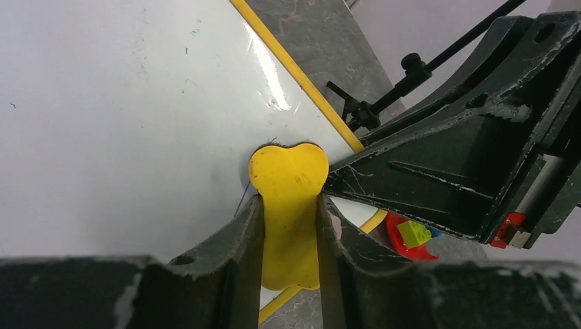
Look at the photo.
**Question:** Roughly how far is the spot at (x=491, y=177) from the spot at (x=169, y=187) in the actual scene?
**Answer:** approx. 15.7 cm

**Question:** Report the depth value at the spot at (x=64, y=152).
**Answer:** approx. 15.0 cm

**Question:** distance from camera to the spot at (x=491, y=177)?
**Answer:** approx. 13.5 cm

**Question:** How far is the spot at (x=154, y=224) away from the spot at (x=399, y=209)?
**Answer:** approx. 12.7 cm

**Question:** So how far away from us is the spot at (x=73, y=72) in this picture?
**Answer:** approx. 14.7 cm

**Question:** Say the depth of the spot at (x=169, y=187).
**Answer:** approx. 15.5 cm

